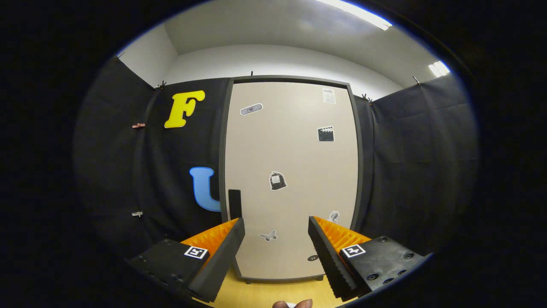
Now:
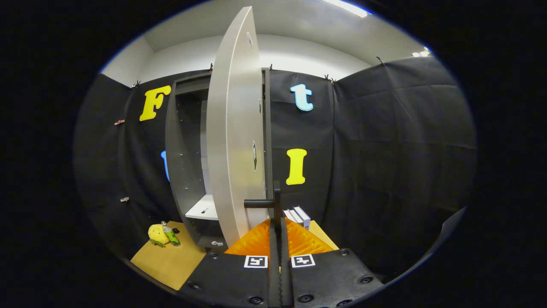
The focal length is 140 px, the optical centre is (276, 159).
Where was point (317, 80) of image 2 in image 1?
[356, 100]
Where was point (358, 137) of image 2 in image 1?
[398, 158]
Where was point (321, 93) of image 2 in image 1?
[360, 113]
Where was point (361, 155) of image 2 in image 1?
[400, 176]
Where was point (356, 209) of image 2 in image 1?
[391, 228]
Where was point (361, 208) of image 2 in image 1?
[396, 227]
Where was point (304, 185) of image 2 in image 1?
hidden
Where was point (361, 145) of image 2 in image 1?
[401, 166]
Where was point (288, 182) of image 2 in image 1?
hidden
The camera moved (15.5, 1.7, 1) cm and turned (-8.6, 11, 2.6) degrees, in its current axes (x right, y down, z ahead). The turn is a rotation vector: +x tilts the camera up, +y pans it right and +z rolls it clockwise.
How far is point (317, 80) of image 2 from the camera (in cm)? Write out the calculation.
Same point in image 1: (356, 100)
Lens distortion: too large to triangulate
Depth ≈ 111.8 cm
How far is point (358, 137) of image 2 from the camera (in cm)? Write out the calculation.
Same point in image 1: (398, 158)
Lens distortion: too large to triangulate
Depth ≈ 93.6 cm
